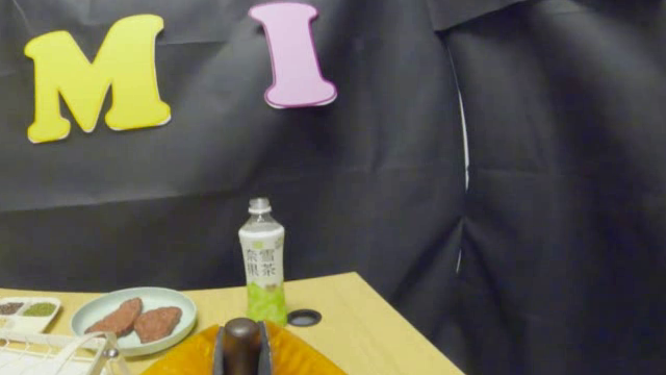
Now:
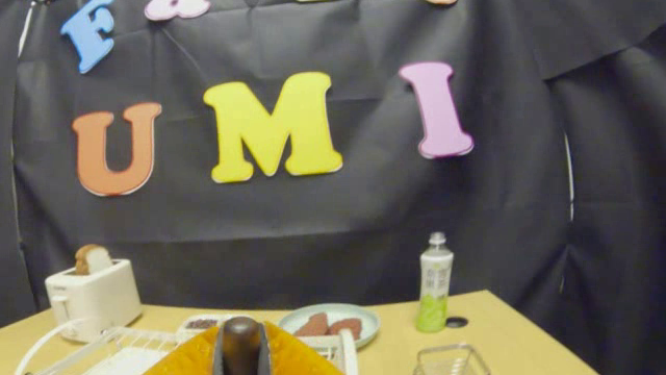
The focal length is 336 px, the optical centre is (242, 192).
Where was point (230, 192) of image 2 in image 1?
[49, 154]
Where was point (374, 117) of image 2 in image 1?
[213, 62]
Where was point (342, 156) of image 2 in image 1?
[171, 107]
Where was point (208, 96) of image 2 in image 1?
[29, 47]
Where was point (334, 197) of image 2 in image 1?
[162, 156]
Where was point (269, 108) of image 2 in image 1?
[90, 56]
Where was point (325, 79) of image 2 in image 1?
[157, 22]
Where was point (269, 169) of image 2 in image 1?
[87, 124]
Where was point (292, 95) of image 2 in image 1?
[118, 40]
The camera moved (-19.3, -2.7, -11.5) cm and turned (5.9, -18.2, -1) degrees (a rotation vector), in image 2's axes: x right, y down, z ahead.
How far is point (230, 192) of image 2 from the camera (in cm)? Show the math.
Match in image 1: (49, 154)
Lens distortion: too large to triangulate
Estimated depth ≈ 90.6 cm
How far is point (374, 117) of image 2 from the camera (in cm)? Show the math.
Match in image 1: (213, 62)
Lens distortion: too large to triangulate
Estimated depth ≈ 81.8 cm
